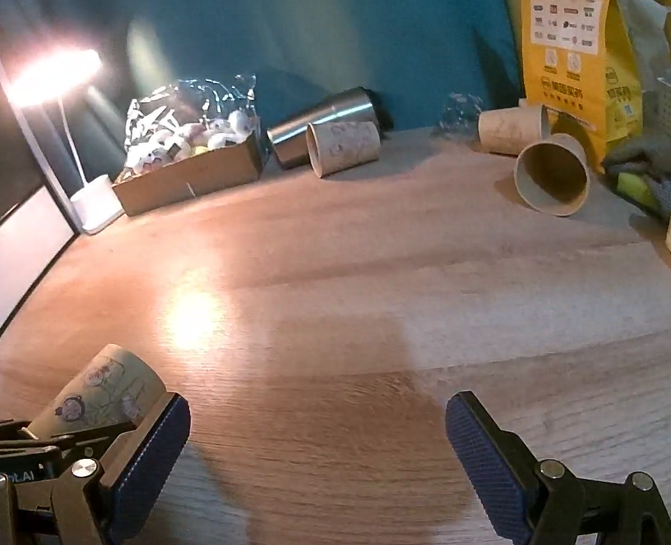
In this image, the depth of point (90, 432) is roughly 130 mm.
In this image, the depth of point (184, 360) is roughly 259 mm.
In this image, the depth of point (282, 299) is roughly 289 mm.
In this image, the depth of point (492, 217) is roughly 310 mm.
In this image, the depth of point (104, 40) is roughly 413 mm.
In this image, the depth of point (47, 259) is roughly 498 mm.
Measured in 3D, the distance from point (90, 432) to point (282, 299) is 185 mm.
